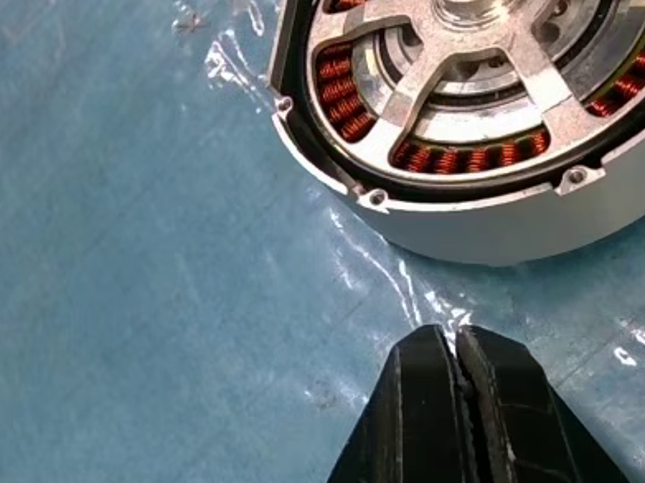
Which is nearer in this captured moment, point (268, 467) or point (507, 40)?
point (507, 40)

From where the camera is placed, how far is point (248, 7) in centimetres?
20.1

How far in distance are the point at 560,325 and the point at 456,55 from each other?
54 millimetres

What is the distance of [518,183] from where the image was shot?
0.10m

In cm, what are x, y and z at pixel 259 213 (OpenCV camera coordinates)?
(-1.5, -0.7, 16.7)

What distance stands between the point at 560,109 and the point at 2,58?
0.764 feet

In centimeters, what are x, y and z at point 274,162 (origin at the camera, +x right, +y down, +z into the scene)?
(-1.2, -2.0, 17.1)

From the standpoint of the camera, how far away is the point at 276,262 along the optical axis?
158 mm

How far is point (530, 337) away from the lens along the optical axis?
0.12 metres

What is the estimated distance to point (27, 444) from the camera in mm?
180

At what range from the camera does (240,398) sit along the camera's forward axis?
14.9 cm

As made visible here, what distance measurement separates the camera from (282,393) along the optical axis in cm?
14.4

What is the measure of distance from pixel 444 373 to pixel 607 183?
4.4 centimetres

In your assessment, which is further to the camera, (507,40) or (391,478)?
(507,40)

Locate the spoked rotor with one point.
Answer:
[490,25]

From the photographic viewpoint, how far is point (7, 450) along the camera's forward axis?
18.4 cm
